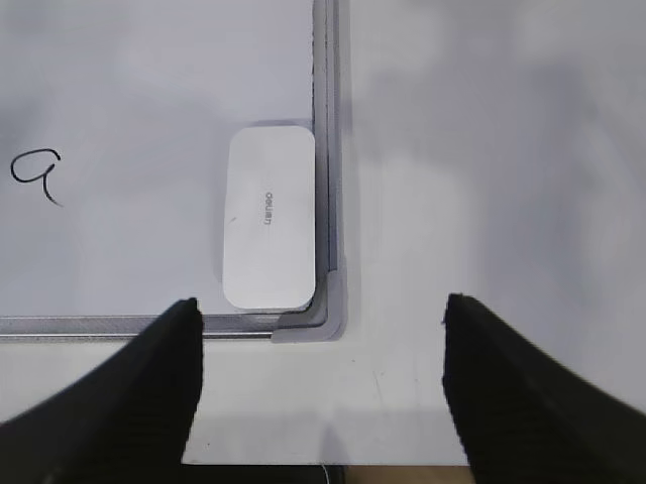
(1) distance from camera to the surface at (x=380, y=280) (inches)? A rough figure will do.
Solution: The camera is 14 inches from the surface at (x=380, y=280).
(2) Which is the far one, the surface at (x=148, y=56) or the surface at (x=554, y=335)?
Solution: The surface at (x=148, y=56) is farther.
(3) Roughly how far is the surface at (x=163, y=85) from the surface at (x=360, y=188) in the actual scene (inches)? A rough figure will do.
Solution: Roughly 7 inches.
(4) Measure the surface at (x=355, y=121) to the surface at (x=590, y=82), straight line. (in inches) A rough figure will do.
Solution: About 7 inches apart.
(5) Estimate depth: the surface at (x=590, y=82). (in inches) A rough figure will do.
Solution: The surface at (x=590, y=82) sits about 16 inches away.
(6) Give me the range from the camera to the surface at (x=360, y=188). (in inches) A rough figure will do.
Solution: 15 inches.
